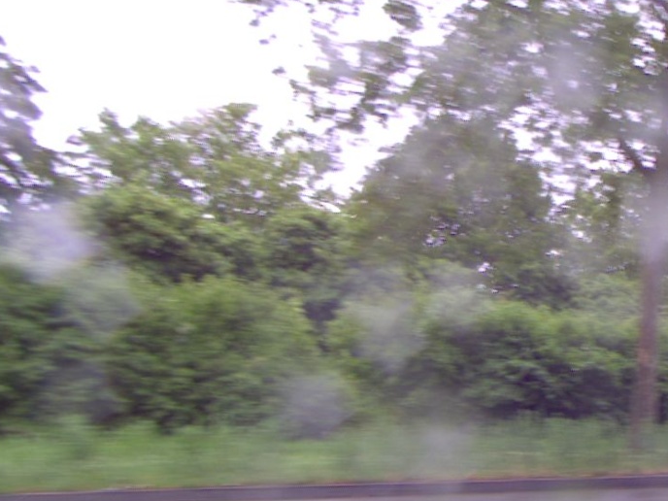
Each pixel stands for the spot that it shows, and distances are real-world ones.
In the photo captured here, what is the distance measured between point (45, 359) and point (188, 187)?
1607 centimetres

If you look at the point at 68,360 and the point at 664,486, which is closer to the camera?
the point at 664,486

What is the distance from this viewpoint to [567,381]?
22.9 meters

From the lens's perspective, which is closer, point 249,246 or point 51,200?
point 249,246

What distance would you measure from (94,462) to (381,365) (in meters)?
13.1

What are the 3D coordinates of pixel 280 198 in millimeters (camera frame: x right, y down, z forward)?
(-1686, -1616, 33784)

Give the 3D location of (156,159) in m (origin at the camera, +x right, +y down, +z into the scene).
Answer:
(-6.14, -3.02, 37.20)

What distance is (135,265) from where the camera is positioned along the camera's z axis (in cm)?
2385

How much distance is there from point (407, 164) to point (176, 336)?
8328 millimetres

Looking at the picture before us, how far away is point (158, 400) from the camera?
20153 millimetres

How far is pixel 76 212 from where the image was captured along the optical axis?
91.3ft

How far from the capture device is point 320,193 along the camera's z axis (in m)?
38.2

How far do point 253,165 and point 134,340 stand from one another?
14080 millimetres

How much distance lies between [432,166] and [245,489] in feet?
19.4

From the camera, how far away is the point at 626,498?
438 inches

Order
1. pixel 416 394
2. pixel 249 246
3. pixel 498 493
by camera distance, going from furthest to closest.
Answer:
pixel 249 246 > pixel 416 394 > pixel 498 493

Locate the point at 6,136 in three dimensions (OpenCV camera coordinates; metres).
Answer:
(-9.07, -2.97, 30.37)

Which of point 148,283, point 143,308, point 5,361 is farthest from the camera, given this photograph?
point 148,283

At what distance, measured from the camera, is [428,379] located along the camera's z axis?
23.4 metres

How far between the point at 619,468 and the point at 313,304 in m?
17.9

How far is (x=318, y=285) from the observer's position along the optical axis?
98.0 feet

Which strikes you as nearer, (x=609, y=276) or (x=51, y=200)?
(x=51, y=200)

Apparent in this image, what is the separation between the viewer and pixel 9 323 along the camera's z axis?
19571 mm
